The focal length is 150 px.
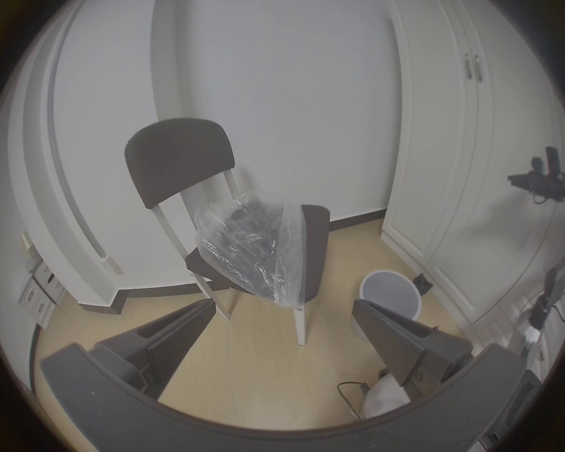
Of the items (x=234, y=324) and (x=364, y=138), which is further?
(x=364, y=138)

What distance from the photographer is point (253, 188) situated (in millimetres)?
818

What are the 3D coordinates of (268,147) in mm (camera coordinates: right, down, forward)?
(-67, -401, 720)

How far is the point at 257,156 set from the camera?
732 mm

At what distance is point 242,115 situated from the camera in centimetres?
61.0

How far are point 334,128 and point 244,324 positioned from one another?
1.096m

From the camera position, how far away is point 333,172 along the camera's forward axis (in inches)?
34.05

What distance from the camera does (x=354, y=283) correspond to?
2.423ft

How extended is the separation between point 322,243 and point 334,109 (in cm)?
74.2

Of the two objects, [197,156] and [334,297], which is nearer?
[197,156]

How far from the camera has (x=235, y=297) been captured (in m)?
0.741

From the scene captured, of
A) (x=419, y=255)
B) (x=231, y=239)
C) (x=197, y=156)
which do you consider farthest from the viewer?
(x=419, y=255)

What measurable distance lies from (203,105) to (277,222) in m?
0.661

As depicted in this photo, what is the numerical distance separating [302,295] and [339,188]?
832 mm

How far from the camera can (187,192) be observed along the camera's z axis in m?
0.536

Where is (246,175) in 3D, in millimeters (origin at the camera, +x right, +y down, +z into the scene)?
(-188, -270, 771)

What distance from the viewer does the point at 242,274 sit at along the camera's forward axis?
0.284 m

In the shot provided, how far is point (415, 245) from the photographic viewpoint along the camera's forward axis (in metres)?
0.665

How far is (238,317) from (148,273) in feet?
1.801

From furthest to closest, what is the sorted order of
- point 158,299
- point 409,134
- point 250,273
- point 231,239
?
point 158,299 > point 409,134 > point 231,239 > point 250,273

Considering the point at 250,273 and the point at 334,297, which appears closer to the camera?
the point at 250,273

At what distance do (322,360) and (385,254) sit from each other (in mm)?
735

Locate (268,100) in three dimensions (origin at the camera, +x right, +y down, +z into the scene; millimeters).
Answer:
(-64, -598, 593)
